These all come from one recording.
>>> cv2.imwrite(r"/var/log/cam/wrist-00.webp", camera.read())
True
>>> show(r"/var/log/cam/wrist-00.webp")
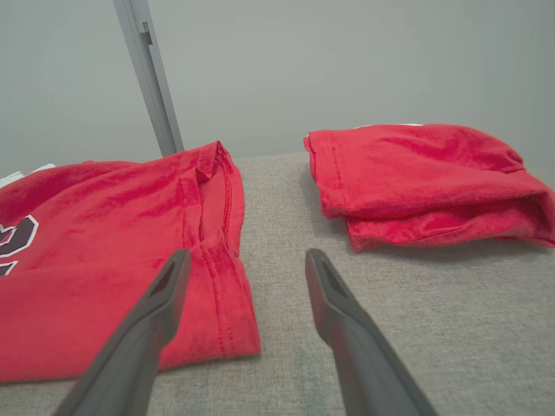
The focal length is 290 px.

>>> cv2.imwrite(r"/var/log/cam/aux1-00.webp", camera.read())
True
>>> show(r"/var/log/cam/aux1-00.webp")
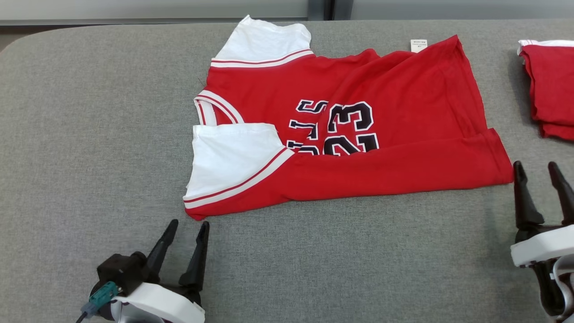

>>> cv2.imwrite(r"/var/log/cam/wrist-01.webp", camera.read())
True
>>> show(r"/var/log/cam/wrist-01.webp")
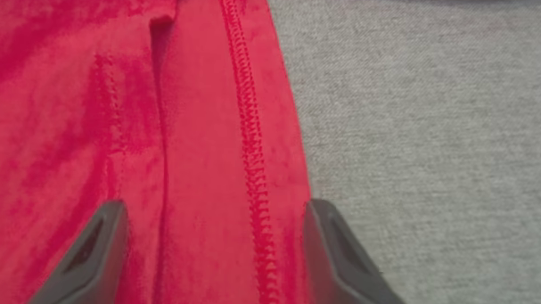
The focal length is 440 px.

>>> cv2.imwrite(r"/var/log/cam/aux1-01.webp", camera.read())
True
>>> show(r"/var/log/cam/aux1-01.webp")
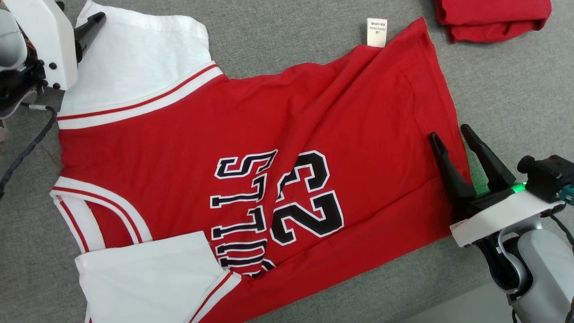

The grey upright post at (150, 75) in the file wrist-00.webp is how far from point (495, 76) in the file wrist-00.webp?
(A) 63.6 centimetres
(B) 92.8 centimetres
(A)
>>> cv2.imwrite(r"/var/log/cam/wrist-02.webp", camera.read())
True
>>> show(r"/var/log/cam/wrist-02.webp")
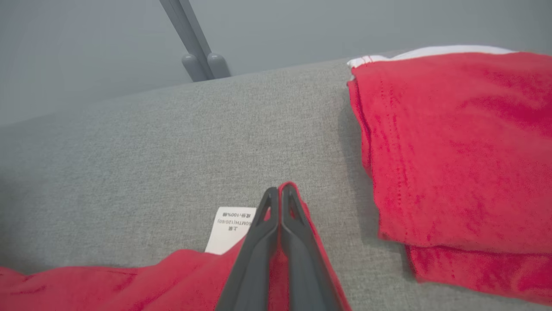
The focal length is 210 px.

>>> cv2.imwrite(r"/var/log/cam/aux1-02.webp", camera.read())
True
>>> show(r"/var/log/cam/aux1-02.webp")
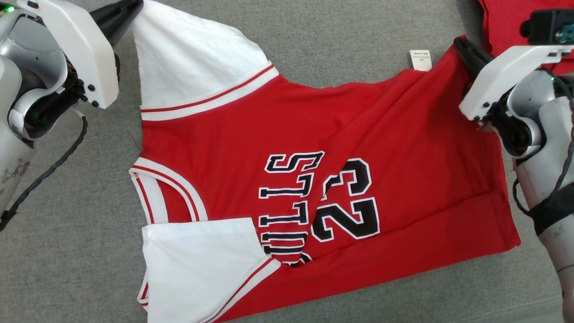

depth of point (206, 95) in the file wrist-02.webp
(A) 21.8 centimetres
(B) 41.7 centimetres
(A)
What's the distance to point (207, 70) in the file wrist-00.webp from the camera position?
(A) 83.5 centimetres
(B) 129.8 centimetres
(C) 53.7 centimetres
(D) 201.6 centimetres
(C)
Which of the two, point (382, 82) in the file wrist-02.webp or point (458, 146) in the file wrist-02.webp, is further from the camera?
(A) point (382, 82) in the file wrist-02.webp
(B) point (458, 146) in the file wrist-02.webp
(A)
